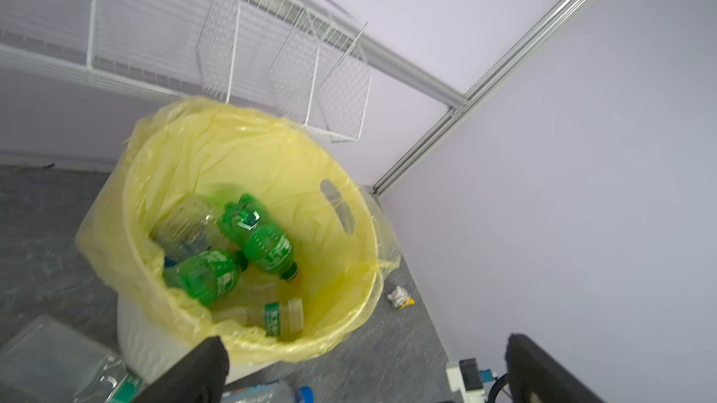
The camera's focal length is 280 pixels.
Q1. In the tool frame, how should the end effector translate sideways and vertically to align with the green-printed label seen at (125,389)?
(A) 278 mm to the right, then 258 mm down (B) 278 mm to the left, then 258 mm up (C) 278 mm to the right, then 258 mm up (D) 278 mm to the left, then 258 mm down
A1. D

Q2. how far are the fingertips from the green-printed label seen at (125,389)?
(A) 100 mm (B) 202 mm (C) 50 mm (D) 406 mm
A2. D

